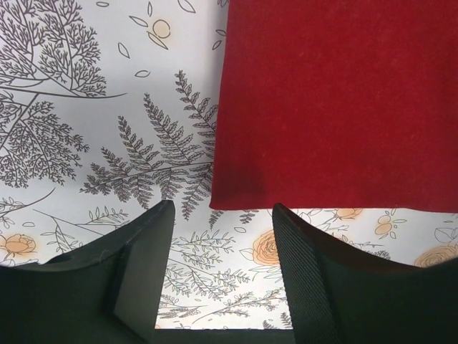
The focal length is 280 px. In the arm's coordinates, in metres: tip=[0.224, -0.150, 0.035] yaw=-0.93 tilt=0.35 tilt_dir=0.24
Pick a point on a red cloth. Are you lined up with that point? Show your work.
Red cloth: pixel (338, 114)
Spot straight below the gripper: (217, 191)
Error right in the picture ≈ 0.061 m
Error up in the picture ≈ 0.045 m
Picture right, in the arm's axes = (cos(yaw), sin(yaw)) = (cos(-0.93), sin(-0.93)) = (0.598, -0.802)
Picture up, in the arm's axes = (-sin(yaw), cos(yaw)) = (0.802, 0.598)
Move = error right · picture right + error up · picture up = 0.061 · (0.598, -0.802) + 0.045 · (0.802, 0.598) = (0.073, -0.022) m
Goal = tip + move = (0.224, -0.150) + (0.073, -0.022) = (0.297, -0.172) m
Length of the move = √(0.073² + (-0.022)²) = 0.076 m
Lined up (within 0.02 m)? 0.076 ≥ 0.02, so no
